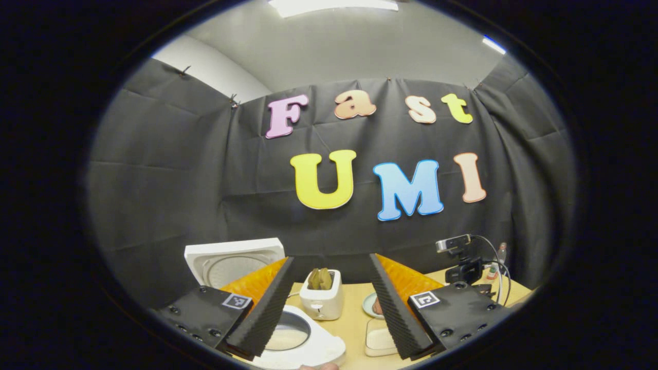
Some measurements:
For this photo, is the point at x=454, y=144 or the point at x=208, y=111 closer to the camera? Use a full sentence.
Measured from the camera, the closer of the point at x=454, y=144 and the point at x=208, y=111 is the point at x=454, y=144.
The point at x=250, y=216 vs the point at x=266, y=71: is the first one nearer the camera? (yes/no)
yes
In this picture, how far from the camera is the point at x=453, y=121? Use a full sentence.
The z-distance from the camera to the point at x=453, y=121 is 29.4 in.
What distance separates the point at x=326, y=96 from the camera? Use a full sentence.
In this image, the depth of the point at x=326, y=96 is roughly 38.6 in.
